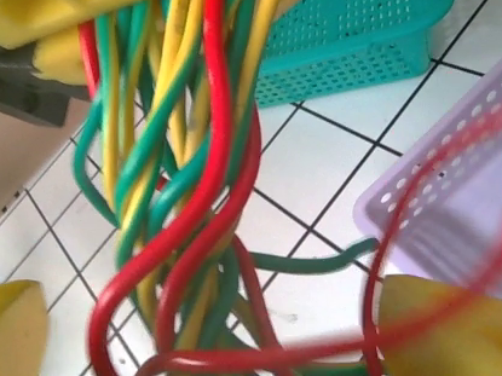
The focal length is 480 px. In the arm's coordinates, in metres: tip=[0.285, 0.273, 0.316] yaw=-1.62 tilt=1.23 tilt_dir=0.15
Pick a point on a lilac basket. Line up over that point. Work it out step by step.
Lilac basket: pixel (457, 212)
Where the gripper would land: (211, 303)
Offset right in the picture ≈ 0.052 m
Offset up in the picture ≈ 0.155 m
Picture right, in the arm's axes = (cos(yaw), sin(yaw)) = (cos(-1.62), sin(-1.62)) = (-0.049, -0.999)
Picture up, in the arm's axes = (-sin(yaw), cos(yaw)) = (0.999, -0.049)
Move = offset right · picture right + offset up · picture up = 0.052 · (-0.049, -0.999) + 0.155 · (0.999, -0.049) = (0.152, -0.060) m
New position = tip + move = (0.285, 0.273) + (0.152, -0.060) = (0.437, 0.213) m
Distance to move = √(0.152² + (-0.060)²) = 0.163 m
Already lined up (within 0.02 m)? 0.163 ≥ 0.02, so no
